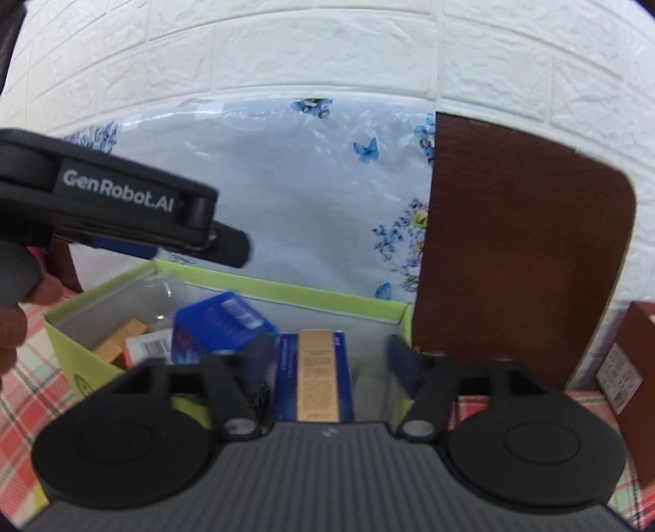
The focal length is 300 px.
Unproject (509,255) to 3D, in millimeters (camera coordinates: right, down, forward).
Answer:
(146, -7, 216)

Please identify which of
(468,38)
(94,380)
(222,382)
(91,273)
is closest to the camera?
(222,382)

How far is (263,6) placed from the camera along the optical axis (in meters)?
0.19

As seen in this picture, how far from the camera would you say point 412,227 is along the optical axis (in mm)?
228

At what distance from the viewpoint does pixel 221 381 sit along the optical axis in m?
0.07

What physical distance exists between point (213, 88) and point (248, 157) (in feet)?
0.29

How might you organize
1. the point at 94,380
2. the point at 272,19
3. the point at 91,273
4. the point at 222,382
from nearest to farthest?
the point at 222,382 → the point at 94,380 → the point at 272,19 → the point at 91,273

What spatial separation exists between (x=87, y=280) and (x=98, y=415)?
0.44 meters

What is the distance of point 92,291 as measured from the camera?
0.716 feet

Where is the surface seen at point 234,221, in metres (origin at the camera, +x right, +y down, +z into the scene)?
(-0.083, -0.038, 0.259)

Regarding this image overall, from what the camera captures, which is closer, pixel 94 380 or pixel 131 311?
pixel 94 380

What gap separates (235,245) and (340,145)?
12.1 centimetres

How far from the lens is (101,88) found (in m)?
0.26

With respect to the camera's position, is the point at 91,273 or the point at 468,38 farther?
the point at 91,273

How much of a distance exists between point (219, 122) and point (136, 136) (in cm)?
10.6

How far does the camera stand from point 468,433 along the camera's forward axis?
50mm

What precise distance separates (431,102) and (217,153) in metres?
0.18

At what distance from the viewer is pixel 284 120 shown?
8.48 inches

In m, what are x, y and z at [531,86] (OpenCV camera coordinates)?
(0.167, -0.146, 0.175)

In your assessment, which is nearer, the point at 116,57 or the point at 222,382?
the point at 222,382

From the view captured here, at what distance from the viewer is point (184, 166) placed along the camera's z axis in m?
0.25

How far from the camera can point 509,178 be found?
0.639ft

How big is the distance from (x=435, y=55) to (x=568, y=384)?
35.7 cm
